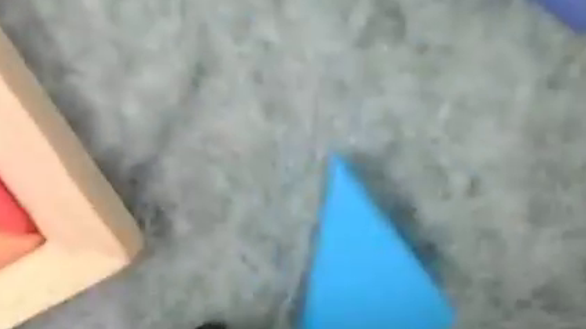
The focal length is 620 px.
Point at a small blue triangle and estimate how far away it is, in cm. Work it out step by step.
Position in the image: (373, 306)
Endpoints: (308, 284), (453, 312)
Size in the image = sqrt((453 - 308)**2 + (312 - 284)**2) = 148 px
True size ~ 2.4 cm
Depth = focal length * true size / size in the image = 620 * 2.4 / 148 = 10.1 cm
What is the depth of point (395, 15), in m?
0.09
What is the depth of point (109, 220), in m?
0.09
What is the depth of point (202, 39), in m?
0.09
